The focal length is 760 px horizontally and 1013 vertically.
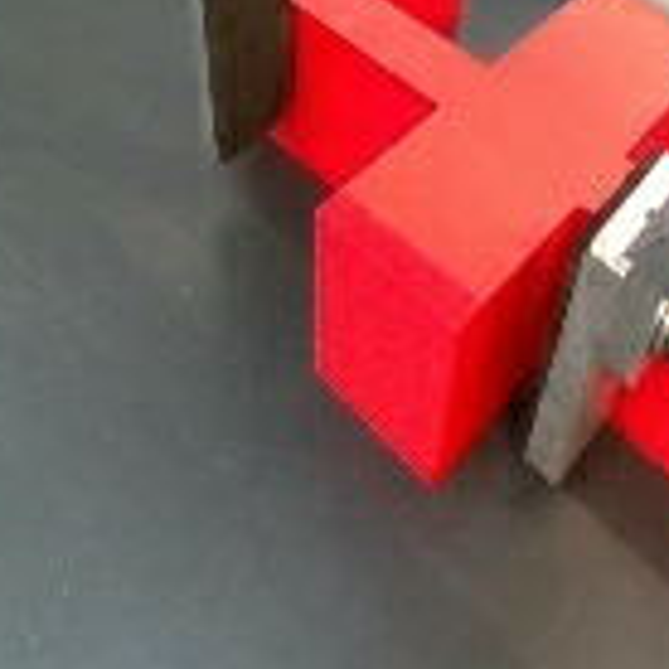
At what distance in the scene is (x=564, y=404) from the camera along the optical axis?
124mm

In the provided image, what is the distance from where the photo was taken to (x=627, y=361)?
4.51 inches

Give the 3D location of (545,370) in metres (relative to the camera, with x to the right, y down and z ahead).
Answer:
(0.035, 0.005, 0.127)

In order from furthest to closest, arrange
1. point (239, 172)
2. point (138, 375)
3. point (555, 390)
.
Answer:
1. point (239, 172)
2. point (138, 375)
3. point (555, 390)

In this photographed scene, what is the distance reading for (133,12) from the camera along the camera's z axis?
217 millimetres

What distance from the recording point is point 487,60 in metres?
0.21

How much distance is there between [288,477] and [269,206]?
5.7 cm

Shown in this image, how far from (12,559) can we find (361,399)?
6.3 centimetres

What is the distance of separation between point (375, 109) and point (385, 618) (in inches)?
3.08

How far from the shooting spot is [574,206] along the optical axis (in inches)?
5.07

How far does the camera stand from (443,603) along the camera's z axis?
121 millimetres

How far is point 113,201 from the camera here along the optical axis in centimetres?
17.4

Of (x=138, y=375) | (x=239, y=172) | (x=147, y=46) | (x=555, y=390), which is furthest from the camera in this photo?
(x=147, y=46)

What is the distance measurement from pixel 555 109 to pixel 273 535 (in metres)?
0.08

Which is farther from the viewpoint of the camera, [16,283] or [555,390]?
[16,283]

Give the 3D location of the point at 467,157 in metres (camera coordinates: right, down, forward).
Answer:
(0.023, -0.023, 0.135)

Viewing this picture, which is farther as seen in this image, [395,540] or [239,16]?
[239,16]

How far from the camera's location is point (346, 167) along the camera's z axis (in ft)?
0.56

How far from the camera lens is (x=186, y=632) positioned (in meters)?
0.12

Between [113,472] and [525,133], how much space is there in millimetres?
87

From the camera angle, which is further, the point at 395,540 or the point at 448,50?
the point at 448,50

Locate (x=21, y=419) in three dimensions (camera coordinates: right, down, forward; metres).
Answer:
(-0.058, 0.012, 0.140)

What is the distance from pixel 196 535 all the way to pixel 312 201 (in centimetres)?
7.0
